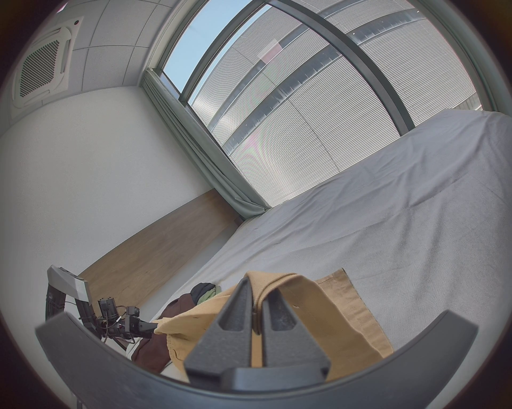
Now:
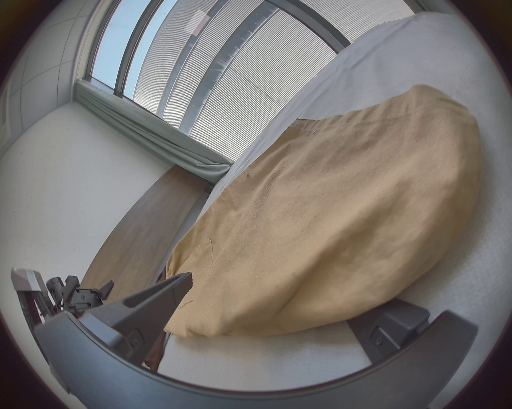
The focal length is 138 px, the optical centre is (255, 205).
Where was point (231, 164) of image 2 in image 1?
[266, 208]
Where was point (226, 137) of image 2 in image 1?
[270, 182]
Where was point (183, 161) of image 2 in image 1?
[224, 189]
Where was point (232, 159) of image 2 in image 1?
[269, 203]
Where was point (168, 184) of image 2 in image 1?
[203, 206]
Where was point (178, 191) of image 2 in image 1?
[210, 215]
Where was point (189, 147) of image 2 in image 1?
[234, 179]
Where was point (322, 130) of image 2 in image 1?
[354, 311]
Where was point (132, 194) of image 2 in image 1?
[168, 203]
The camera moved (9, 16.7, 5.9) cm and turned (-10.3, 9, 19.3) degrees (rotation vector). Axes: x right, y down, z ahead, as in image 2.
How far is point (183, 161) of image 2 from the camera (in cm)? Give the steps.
Same point in image 1: (224, 189)
Lens distortion: too large to triangulate
Estimated depth ≈ 113.5 cm
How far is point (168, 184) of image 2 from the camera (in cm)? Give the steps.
Same point in image 1: (203, 206)
Lens distortion: too large to triangulate
Estimated depth ≈ 108.9 cm
